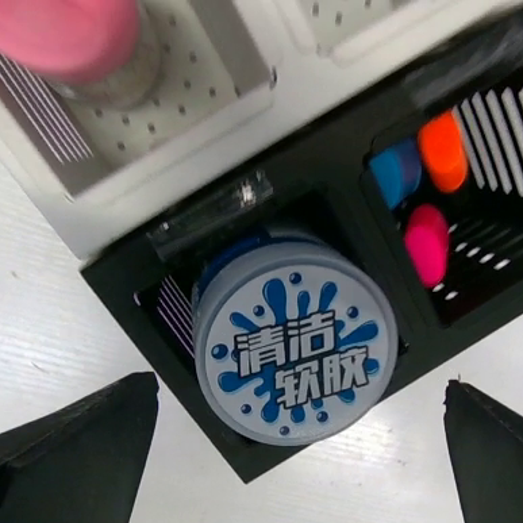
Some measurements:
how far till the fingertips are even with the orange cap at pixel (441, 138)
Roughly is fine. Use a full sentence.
The axial distance from the jaws to the orange cap at pixel (441, 138) is 4 in.

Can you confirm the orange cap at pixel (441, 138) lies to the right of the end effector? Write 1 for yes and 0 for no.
1

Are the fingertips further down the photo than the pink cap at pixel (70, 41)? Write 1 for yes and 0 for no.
1.

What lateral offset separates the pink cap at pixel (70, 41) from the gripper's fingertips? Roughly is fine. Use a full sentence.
The left/right gap between the gripper fingers and the pink cap at pixel (70, 41) measures 2 in left.

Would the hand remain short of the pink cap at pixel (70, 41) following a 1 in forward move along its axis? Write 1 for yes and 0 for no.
1

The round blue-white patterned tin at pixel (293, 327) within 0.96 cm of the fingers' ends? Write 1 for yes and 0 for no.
0

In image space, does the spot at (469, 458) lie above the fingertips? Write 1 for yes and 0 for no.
0.

